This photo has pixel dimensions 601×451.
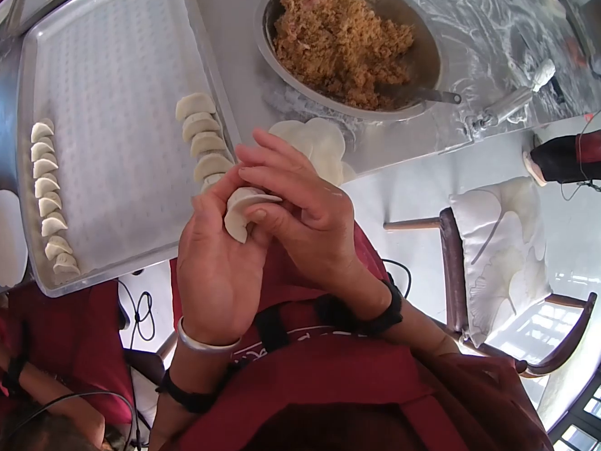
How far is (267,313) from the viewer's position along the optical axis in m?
0.335

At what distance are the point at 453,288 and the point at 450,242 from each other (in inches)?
4.74

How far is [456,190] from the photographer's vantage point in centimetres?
113.6

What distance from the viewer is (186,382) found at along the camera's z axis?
0.713ft

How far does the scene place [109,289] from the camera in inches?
22.31

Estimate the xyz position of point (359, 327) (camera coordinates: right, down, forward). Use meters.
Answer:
(0.068, 0.113, 0.293)

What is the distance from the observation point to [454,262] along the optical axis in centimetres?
62.0

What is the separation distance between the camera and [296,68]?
360 mm

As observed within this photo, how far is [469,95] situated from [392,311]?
439mm

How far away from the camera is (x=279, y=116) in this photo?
383mm

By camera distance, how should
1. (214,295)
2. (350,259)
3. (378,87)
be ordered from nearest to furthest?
(214,295)
(350,259)
(378,87)

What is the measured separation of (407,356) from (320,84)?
1.234ft

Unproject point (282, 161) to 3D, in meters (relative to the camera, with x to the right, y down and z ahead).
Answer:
(-0.014, -0.053, 0.226)

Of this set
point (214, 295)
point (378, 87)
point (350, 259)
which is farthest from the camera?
point (378, 87)

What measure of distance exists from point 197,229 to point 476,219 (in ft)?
2.064

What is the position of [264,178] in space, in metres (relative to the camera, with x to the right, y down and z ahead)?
(-0.028, -0.036, 0.213)

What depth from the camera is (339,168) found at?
385 millimetres

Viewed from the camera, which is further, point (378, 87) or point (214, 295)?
point (378, 87)

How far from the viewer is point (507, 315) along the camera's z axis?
0.561 metres

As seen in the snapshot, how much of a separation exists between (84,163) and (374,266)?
52.2 centimetres

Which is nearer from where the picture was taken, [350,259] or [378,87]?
[350,259]

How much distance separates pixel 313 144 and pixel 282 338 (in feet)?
0.837
